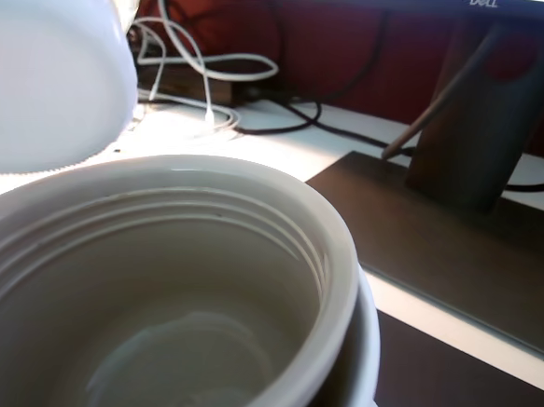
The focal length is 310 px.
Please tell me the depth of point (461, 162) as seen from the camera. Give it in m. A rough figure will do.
0.25

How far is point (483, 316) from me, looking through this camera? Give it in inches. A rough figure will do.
7

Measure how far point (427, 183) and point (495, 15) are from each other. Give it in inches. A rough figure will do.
6

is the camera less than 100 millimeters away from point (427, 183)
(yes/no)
no

